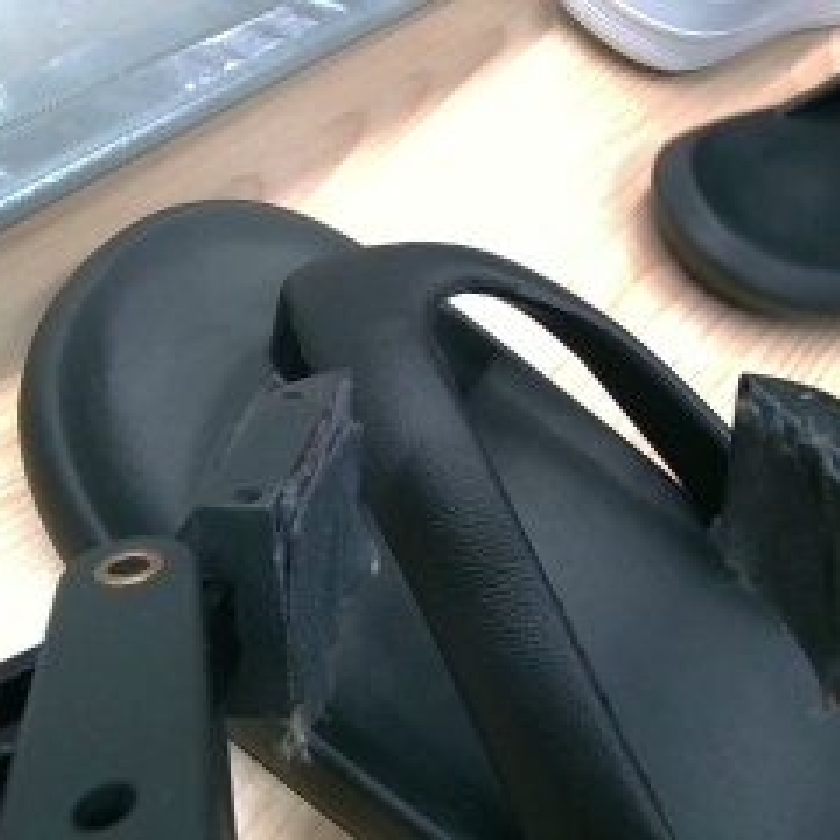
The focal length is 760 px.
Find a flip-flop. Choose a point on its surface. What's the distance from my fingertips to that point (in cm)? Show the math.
Where the fingertips would meet: pixel (537, 433), depth ~ 11.2 cm
Flip-flop: pixel (565, 691), depth ~ 9.6 cm
Ahead = object depth - fingertip depth = 9.6 - 11.2 = -1.6 cm
Right of the fingertips ~ 0.2 cm
Down from the fingertips ~ 3.2 cm
Total distance = sqrt(ahead**2 + right**2 + down**2) = sqrt((-1.6)**2 + 0.2**2 + 3.2**2) = 3.6 cm
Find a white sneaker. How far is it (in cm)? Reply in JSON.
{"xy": [677, 36], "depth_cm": 29.9}
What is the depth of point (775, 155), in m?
0.283
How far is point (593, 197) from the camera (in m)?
0.272
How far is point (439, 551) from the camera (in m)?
0.110
